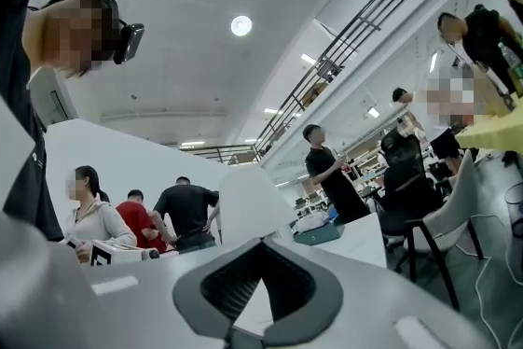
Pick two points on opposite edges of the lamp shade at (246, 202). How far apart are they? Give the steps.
Physical size ≈ 16.2 cm
Opposite edges: (220, 205), (286, 200)
Size in the image = sqrt((286 - 220)^2 + (205 - 200)^2) = 66 px
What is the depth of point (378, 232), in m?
0.391
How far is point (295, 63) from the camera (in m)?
3.742
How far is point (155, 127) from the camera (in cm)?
428.7
